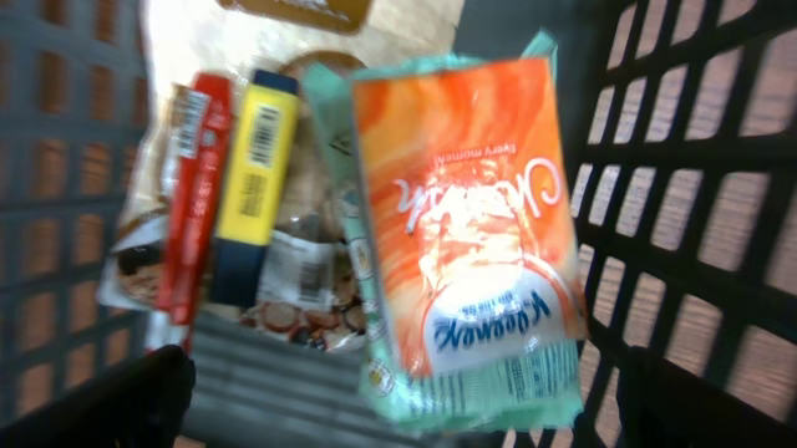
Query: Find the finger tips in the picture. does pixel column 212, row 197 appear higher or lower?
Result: Higher.
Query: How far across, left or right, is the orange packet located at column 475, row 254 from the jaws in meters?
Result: Right: 0.020 m.
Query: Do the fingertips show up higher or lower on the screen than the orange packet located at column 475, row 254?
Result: Lower.
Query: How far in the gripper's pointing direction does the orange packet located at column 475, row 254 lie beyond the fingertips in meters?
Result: Approximately 0.019 m.
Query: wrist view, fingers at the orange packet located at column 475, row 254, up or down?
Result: Up.
